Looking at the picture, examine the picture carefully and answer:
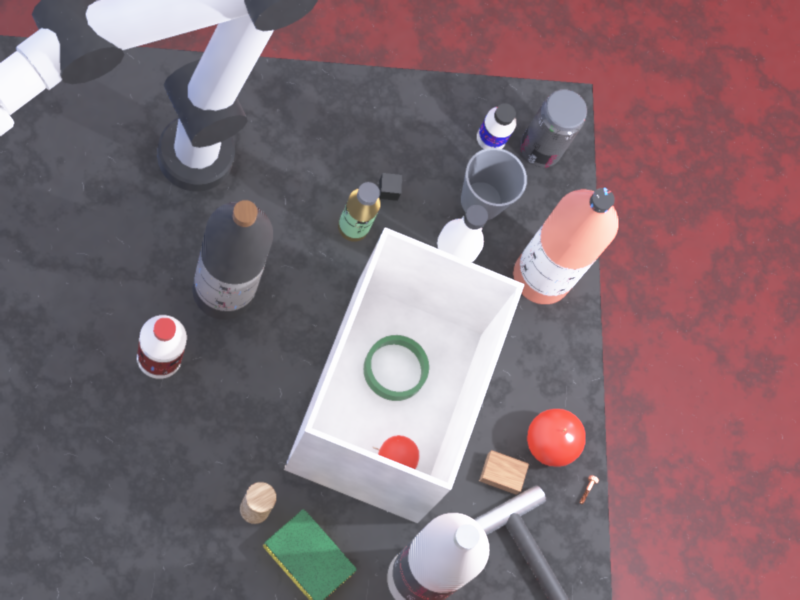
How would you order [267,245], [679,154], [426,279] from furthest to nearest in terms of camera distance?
1. [679,154]
2. [426,279]
3. [267,245]

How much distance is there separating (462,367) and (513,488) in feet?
0.628

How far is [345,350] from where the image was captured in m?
2.511

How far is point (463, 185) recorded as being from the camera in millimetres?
2575

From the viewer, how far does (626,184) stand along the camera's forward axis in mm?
3542

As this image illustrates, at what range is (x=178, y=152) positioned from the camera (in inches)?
98.65

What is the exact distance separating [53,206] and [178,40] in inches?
40.62

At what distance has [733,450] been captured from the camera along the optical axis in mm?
3404

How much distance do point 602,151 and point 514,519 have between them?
4.198ft

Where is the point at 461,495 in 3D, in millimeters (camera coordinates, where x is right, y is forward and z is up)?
(86, 2479, -274)

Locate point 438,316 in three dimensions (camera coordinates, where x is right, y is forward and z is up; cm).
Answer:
(5.6, 255.0, -2.4)

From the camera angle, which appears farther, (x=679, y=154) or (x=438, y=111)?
(x=679, y=154)

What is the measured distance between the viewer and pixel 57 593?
233.5cm

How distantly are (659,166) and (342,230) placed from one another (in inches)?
47.05

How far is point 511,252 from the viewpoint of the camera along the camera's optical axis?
2610 mm

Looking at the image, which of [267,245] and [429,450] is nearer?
[267,245]

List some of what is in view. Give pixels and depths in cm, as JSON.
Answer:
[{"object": "bottle", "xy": [161, 346], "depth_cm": 235.0}]

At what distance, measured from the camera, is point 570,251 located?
7.850 feet
